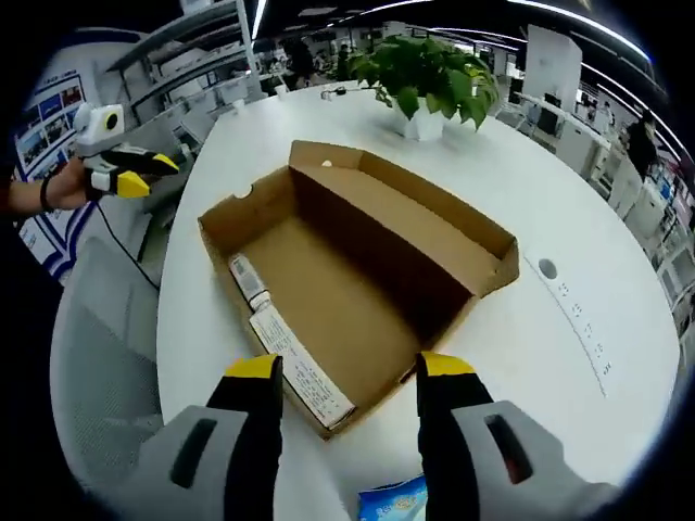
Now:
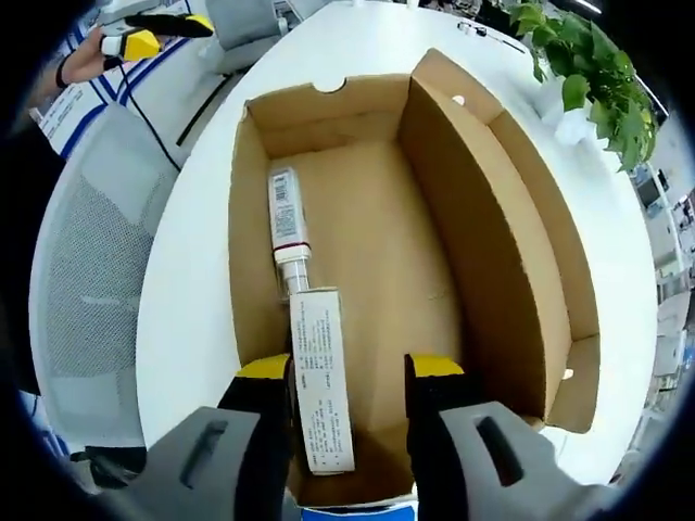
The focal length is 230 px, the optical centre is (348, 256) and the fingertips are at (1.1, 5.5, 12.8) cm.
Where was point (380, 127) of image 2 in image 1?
[285, 205]
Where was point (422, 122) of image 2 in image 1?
[310, 191]
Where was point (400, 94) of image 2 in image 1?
[287, 180]
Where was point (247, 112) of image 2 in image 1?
[202, 225]
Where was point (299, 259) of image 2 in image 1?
[266, 300]
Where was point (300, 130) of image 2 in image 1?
[237, 229]
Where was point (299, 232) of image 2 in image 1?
[260, 285]
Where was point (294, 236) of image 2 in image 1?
[258, 288]
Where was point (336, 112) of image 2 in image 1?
[254, 207]
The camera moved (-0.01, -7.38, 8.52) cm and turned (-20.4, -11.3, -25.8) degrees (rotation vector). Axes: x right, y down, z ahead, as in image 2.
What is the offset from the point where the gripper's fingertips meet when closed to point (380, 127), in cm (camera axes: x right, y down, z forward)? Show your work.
Match in image 1: (285, 205)
Lens distortion: too large to triangulate
Depth ≈ 21.2 cm
Right of the camera ≈ 3.4 cm
Down from the camera ≈ -13.6 cm
Offset = (right, down, depth) − fingertips = (3.4, -13.6, 21.2) − (1.1, 5.5, 12.8) = (2.3, -19.1, 8.4) cm
If I closed now, would that point be between the fingertips? no
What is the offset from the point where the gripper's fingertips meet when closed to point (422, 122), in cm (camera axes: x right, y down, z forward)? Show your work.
Match in image 1: (310, 191)
Lens distortion: too large to triangulate
Depth ≈ 16.9 cm
Right of the camera ≈ 6.5 cm
Down from the camera ≈ -11.8 cm
Offset = (right, down, depth) − fingertips = (6.5, -11.8, 16.9) − (1.1, 5.5, 12.8) = (5.4, -17.3, 4.1) cm
If I closed now, would that point be between the fingertips? no
